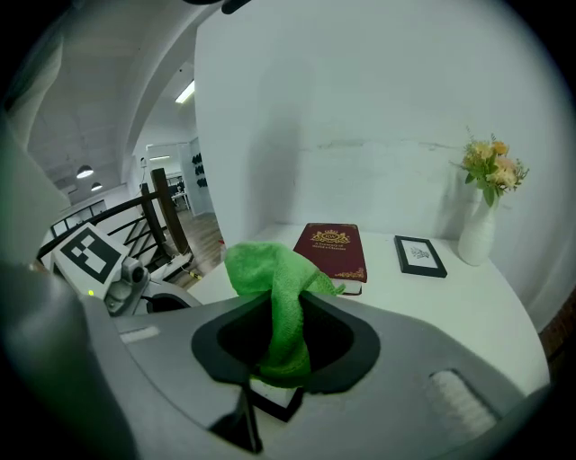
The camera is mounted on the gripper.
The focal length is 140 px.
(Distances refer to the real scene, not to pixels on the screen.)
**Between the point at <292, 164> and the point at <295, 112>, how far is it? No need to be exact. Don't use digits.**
eighteen centimetres

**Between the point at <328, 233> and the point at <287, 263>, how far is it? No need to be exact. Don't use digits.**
twenty-seven centimetres

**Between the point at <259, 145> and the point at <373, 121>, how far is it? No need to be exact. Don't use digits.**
thirty-nine centimetres

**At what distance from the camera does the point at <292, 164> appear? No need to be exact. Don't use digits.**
forty-five centimetres

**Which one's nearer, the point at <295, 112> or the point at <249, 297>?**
the point at <249, 297>

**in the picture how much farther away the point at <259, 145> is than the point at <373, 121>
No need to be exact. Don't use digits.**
eighteen centimetres

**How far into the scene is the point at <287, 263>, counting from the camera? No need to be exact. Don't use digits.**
eleven centimetres

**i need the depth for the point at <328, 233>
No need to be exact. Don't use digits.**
thirty-six centimetres

